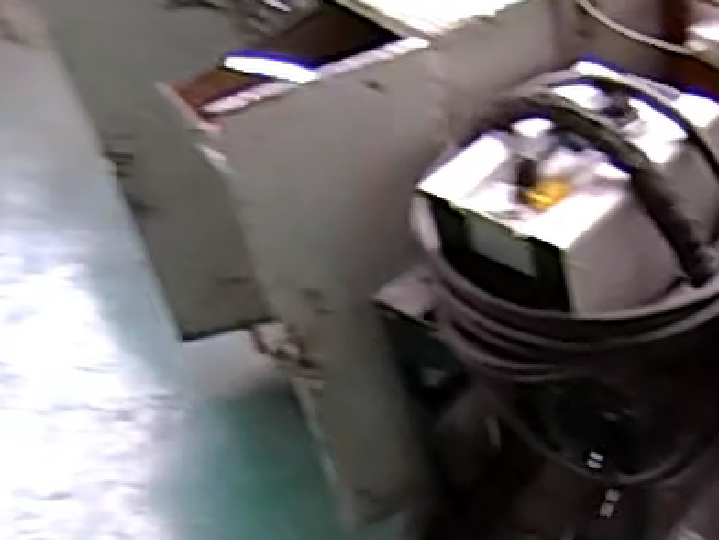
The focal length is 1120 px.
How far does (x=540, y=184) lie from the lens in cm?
125.9

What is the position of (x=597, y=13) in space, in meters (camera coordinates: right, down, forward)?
(0.336, -0.358, 1.585)

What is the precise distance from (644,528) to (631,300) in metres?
0.311

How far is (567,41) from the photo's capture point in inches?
62.35

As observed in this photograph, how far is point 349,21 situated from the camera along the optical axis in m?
1.694

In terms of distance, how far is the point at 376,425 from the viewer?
66.82 inches

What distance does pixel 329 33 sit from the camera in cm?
171.4

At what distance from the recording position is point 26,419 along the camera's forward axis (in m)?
2.471

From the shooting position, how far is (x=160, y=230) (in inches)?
89.95

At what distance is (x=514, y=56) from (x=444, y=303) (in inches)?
15.47

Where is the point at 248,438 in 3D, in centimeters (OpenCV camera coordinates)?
(-21.6, 34.4, 233.8)

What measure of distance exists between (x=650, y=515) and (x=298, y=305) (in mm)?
571

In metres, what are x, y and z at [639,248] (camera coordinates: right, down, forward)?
(0.317, -0.026, 1.248)

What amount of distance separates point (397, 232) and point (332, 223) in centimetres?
9.1

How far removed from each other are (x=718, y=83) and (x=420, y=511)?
790mm

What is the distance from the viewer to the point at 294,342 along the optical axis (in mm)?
1623

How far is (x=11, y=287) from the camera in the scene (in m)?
2.867

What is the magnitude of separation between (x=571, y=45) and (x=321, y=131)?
376mm
